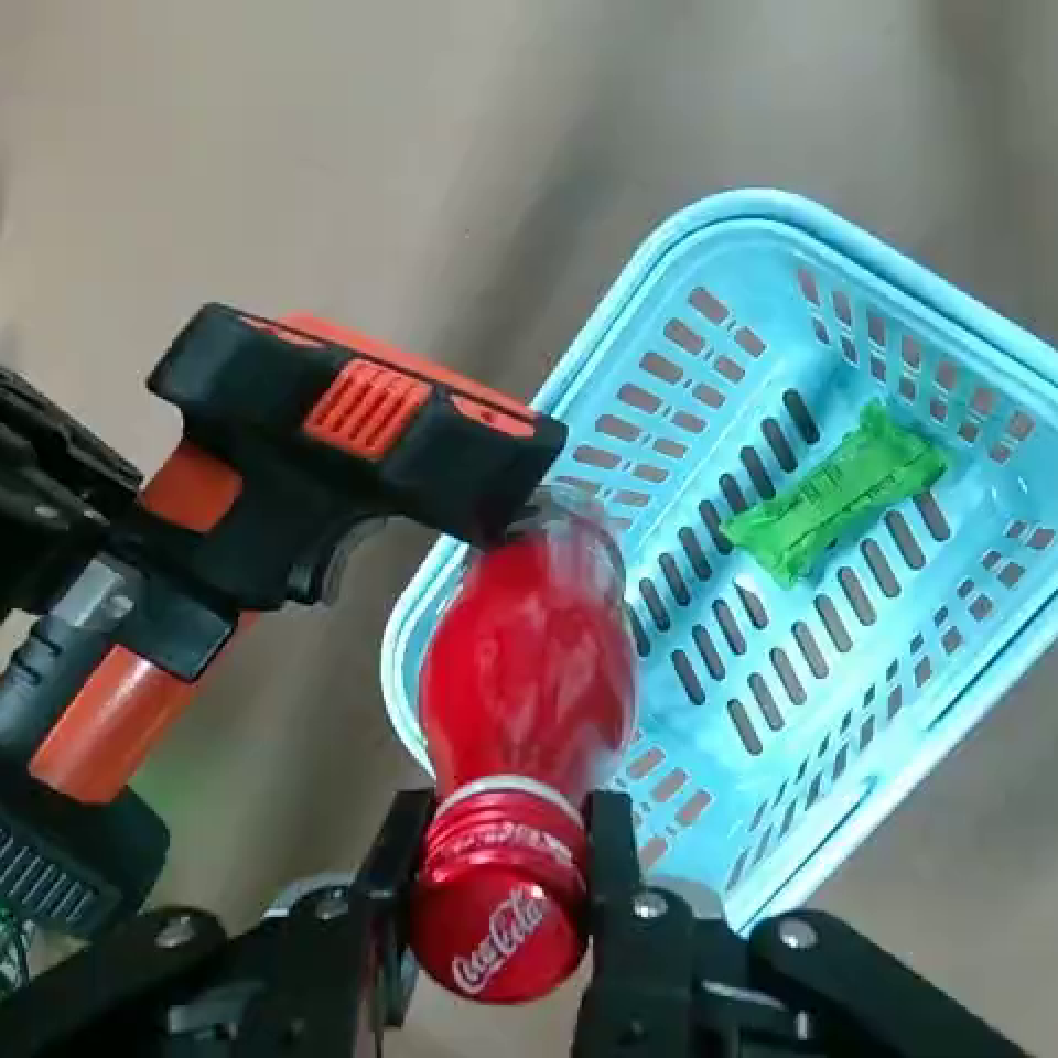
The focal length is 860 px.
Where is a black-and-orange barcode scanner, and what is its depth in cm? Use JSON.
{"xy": [322, 430], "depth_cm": 20.9}
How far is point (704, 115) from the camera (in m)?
0.557
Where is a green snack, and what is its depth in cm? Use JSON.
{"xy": [880, 463], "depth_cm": 46.9}
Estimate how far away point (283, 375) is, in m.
0.210
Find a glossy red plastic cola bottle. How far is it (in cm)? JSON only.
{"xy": [527, 666], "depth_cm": 16.8}
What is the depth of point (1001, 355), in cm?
32.1
